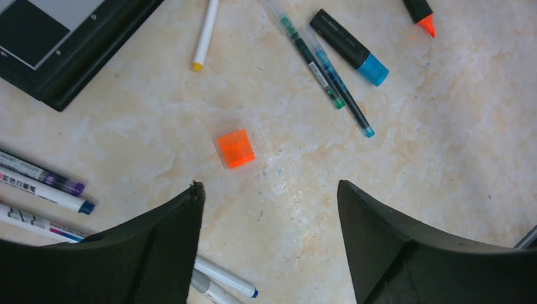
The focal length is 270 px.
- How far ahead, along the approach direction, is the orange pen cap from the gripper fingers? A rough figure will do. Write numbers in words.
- Eight centimetres
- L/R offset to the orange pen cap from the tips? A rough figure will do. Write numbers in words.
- Three centimetres left
